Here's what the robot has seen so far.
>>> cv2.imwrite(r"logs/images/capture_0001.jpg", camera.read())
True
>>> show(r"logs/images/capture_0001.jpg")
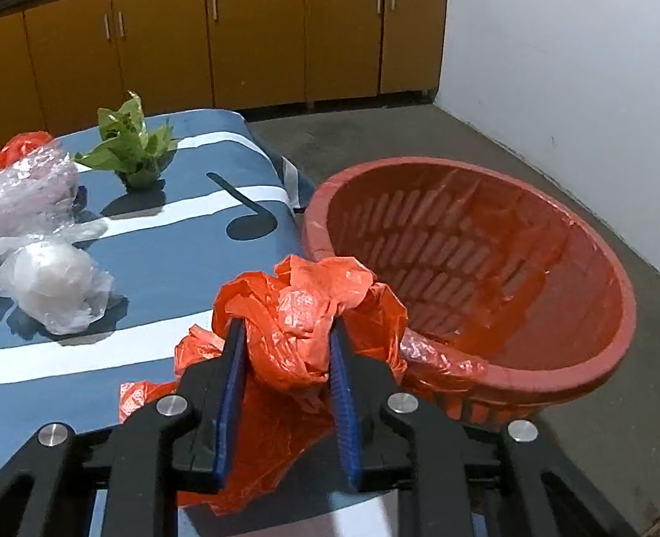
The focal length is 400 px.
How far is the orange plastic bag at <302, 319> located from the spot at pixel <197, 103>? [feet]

It comes to 5.5 ft.

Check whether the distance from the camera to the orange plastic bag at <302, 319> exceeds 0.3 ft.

yes

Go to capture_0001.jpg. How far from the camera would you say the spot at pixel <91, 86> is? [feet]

Around 4.2 ft.

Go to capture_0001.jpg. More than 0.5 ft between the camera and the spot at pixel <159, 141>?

yes

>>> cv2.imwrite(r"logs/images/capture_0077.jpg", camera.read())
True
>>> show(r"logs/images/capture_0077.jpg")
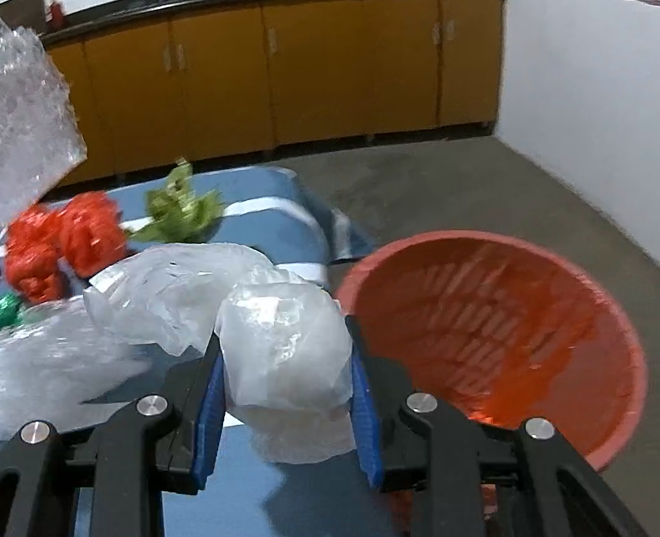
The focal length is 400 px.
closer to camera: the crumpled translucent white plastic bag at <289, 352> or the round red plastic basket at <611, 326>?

The crumpled translucent white plastic bag is closest.

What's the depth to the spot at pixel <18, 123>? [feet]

The camera is 0.4 ft from the spot at pixel <18, 123>.

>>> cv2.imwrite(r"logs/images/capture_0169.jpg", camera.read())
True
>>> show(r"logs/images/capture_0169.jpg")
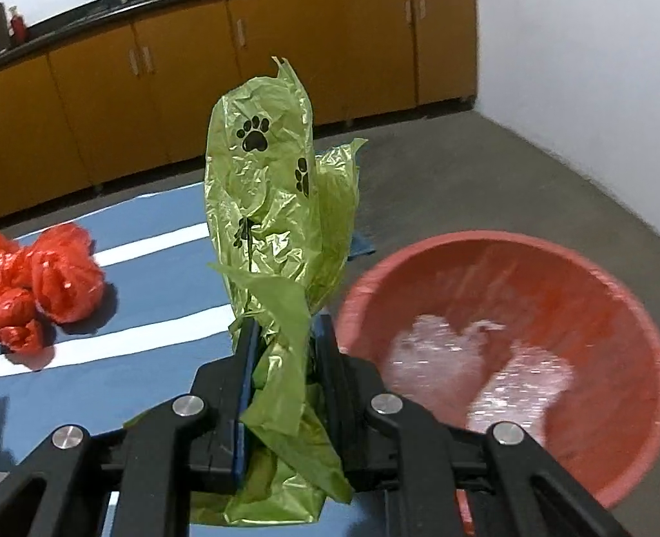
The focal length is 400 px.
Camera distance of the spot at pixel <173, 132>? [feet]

Roughly 4.9 ft.

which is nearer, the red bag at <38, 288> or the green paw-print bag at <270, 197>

The green paw-print bag sits closer.

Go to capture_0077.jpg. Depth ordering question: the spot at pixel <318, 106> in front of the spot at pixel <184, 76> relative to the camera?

no

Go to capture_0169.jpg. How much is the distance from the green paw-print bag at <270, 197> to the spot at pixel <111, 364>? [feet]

Roughly 0.8 ft in a straight line.

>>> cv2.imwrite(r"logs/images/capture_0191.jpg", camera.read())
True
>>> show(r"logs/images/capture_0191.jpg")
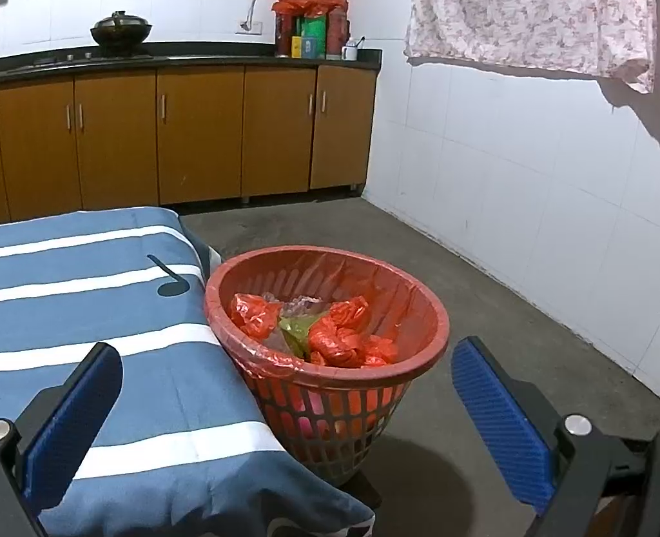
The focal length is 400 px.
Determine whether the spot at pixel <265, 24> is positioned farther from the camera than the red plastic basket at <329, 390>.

yes

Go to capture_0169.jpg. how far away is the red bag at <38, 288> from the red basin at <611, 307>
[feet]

approx 1.7 ft

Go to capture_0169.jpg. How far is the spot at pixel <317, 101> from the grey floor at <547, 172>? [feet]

Roughly 3.4 ft in a straight line.

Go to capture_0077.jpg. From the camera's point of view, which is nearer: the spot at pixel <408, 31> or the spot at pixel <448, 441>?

It looks like the spot at pixel <448, 441> is nearer.

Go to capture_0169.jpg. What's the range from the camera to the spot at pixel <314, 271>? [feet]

About 0.4 ft.

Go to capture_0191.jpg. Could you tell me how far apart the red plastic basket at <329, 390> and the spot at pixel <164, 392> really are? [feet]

My estimate is 0.5 ft.

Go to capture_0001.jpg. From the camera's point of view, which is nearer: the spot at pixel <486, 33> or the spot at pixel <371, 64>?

It looks like the spot at pixel <486, 33> is nearer.

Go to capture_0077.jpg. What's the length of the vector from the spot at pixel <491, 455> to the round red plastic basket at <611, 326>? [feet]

~1.1 ft

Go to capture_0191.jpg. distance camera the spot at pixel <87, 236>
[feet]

It's 1.7 ft away.

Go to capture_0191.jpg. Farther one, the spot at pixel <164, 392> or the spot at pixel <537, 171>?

The spot at pixel <537, 171> is the more distant one.

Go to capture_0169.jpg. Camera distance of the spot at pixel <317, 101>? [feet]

That's 5.3 ft.

